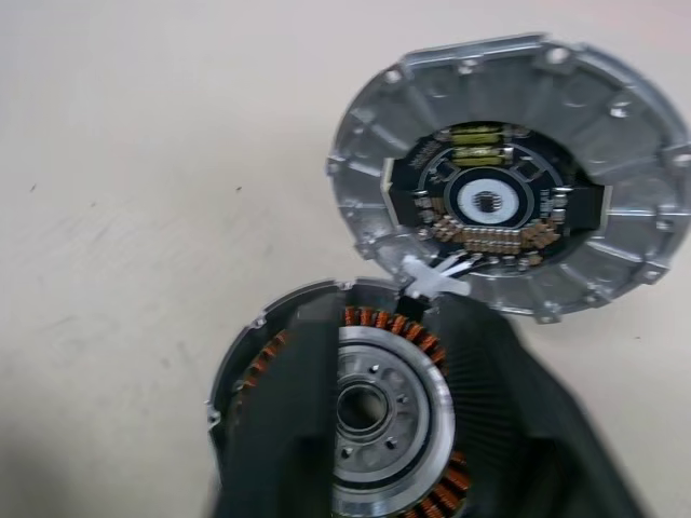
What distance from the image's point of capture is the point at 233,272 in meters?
0.193

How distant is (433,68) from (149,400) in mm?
146

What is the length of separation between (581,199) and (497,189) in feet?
0.069

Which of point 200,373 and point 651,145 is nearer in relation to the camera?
point 651,145

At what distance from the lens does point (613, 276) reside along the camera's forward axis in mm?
119

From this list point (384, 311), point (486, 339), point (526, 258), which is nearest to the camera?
point (486, 339)

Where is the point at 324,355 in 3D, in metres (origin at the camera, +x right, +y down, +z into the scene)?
(-0.003, 0.015, 0.072)

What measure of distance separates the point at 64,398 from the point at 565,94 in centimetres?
18.6

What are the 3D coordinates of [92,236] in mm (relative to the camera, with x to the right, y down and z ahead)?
(-118, -13, 202)

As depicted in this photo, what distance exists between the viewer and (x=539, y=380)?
2.62 inches

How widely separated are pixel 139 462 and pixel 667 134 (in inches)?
6.91

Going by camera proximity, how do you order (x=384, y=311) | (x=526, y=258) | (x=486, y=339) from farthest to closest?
(x=384, y=311), (x=526, y=258), (x=486, y=339)

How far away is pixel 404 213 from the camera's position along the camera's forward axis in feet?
0.447

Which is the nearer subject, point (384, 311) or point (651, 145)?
point (651, 145)

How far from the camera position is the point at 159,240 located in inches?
7.96

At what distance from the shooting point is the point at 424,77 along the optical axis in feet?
0.321

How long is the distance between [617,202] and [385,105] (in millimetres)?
61

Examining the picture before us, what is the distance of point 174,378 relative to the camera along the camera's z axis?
0.164m

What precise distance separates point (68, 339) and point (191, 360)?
0.052 m

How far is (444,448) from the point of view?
0.431ft

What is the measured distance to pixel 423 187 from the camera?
0.128 m

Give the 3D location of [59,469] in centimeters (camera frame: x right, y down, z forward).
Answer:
(-9.5, 7.0, 14.4)

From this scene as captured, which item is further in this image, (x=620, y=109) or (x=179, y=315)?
(x=179, y=315)
